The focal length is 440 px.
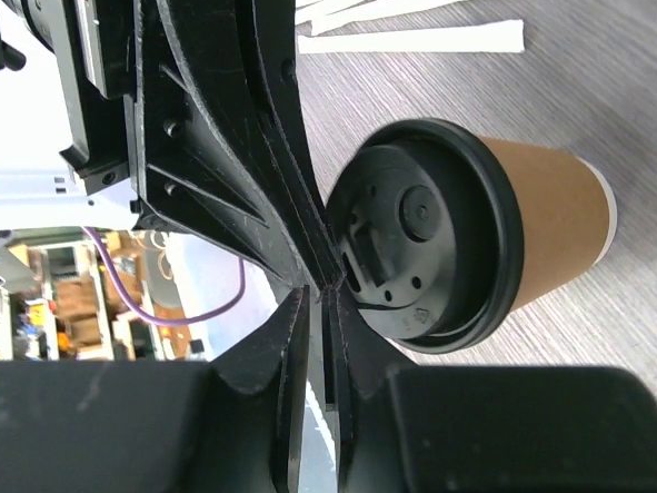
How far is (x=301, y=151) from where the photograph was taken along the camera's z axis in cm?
15.1

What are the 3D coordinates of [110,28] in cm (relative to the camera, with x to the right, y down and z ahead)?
(-5.8, -5.8, 11.4)

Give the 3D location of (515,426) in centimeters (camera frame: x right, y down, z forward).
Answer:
(1.4, 1.3, 3.2)

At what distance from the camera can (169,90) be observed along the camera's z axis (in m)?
0.138

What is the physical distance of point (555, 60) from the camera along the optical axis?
20.5 cm

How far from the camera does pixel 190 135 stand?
0.510ft

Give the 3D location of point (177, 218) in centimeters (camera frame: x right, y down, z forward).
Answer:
(-6.0, -1.1, 17.2)

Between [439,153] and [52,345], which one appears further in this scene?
[52,345]

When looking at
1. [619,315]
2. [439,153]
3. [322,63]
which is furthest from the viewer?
[322,63]

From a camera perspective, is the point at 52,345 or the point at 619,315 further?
the point at 52,345

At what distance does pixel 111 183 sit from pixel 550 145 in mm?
200

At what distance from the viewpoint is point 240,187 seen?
15.4 cm

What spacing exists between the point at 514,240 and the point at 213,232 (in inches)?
4.36

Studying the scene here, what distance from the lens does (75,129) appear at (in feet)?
0.491

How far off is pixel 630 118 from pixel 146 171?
197mm

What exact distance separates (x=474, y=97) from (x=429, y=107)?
0.036 metres

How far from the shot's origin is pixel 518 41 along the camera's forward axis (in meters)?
0.217

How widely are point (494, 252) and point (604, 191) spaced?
3.30 inches

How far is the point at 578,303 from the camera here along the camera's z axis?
211 mm

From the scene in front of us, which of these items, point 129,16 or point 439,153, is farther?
point 439,153

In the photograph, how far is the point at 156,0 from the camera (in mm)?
113

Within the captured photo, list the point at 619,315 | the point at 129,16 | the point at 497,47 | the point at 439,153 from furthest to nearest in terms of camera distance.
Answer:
the point at 497,47 → the point at 619,315 → the point at 439,153 → the point at 129,16

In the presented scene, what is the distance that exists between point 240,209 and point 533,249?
100 millimetres
